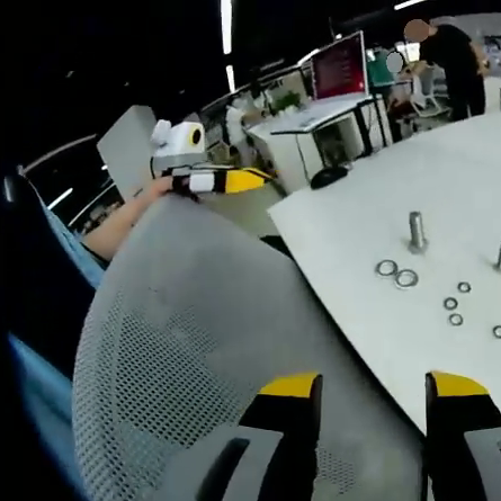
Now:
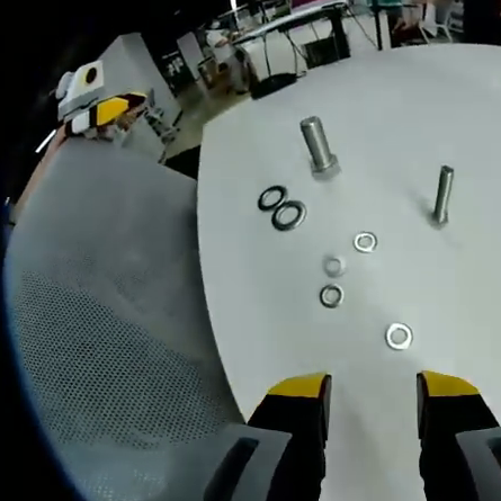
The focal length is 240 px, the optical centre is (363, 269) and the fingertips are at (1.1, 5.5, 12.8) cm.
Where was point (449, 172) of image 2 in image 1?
out of view
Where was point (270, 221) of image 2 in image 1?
[391, 283]
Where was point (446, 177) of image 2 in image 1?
out of view
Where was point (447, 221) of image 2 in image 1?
out of view
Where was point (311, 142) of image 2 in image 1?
[414, 230]
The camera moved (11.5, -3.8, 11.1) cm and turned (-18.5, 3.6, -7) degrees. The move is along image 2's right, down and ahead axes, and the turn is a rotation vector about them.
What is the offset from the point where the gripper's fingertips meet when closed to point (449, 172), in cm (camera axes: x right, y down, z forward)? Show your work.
In image 1: out of view, so can't triangulate
Depth by eye ≈ 13.9 cm
Right of the camera ≈ 5.6 cm
Down from the camera ≈ -6.3 cm
From the fingertips = (right, down, depth) - fingertips = (5.6, -6.3, 13.9) - (1.1, 5.5, 12.8) = (4.5, -11.8, 1.1) cm
Would closing now pinch that exact spot? no
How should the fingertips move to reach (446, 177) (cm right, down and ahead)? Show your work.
In image 1: out of view, so can't triangulate
Depth by eye ≈ 14.2 cm
Right of the camera ≈ 5.4 cm
Down from the camera ≈ -6.0 cm
From the fingertips = (right, down, depth) - fingertips = (5.4, -6.0, 14.2) - (1.1, 5.5, 12.8) = (4.3, -11.5, 1.4) cm
Would closing now pinch that exact spot? no
